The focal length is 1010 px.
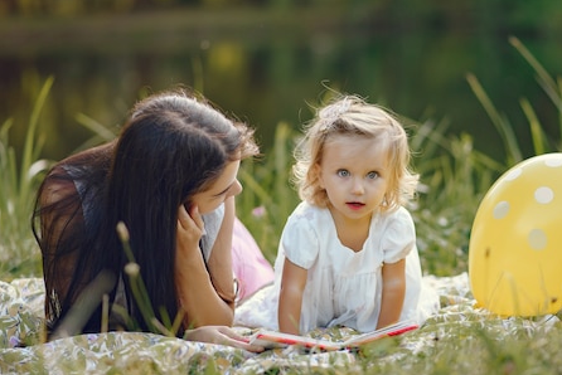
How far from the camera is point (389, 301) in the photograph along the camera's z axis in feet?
8.62

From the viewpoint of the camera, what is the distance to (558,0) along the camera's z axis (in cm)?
1927

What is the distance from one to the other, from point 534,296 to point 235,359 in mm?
761

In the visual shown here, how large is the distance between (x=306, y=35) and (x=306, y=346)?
18.0 metres

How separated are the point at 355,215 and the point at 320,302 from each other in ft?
0.93

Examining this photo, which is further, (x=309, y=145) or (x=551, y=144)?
(x=551, y=144)

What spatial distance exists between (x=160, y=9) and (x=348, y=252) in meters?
20.6

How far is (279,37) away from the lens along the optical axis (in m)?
20.1

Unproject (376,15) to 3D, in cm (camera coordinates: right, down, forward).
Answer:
(191, -346, 2022)

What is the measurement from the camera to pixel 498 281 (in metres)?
2.49

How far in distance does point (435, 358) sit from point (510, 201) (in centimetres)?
58

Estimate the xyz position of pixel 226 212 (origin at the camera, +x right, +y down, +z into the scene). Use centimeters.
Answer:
(-15, 7, 269)

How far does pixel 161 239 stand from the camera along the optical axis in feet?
7.95

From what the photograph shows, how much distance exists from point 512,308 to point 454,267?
98cm

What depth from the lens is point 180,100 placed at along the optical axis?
2512mm

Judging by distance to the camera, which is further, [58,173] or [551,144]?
[551,144]

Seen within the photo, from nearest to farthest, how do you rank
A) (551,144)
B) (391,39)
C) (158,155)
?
(158,155)
(551,144)
(391,39)

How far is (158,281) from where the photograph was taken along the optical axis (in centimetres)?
245

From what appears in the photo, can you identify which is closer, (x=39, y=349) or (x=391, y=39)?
(x=39, y=349)

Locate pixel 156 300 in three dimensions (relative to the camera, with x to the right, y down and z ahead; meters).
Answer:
(-0.30, 0.27, 2.47)

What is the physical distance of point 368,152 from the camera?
249cm

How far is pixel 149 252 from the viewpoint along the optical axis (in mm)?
2432

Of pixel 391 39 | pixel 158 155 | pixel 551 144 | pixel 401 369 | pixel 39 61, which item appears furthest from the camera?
pixel 391 39
